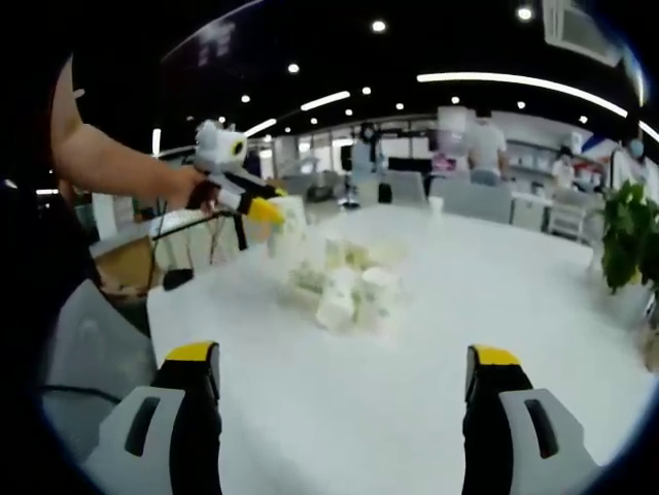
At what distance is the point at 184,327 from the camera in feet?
1.024

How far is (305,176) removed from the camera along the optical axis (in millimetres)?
5031

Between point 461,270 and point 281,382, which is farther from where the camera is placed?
point 461,270

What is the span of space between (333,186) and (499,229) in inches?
191.12

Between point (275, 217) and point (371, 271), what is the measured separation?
0.512 ft

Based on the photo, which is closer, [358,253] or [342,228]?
[358,253]

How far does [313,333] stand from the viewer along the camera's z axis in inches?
12.42

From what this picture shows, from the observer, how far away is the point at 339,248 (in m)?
0.444

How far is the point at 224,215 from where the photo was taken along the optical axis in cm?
58.4

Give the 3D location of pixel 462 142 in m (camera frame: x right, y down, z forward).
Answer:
(1.693, -1.493, 2.423)

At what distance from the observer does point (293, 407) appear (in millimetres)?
195

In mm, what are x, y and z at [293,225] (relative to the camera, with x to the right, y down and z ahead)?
(-65, -35, 298)

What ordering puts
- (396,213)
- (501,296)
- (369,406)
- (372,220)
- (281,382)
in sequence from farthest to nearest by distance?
1. (396,213)
2. (372,220)
3. (501,296)
4. (281,382)
5. (369,406)

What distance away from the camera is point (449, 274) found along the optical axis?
0.452 metres

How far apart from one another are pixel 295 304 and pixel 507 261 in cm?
56.4

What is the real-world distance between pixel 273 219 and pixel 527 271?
605 mm

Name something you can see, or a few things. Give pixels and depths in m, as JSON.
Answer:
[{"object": "held cup", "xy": [289, 222], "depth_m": 0.295}]

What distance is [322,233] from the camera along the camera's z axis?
0.782 m
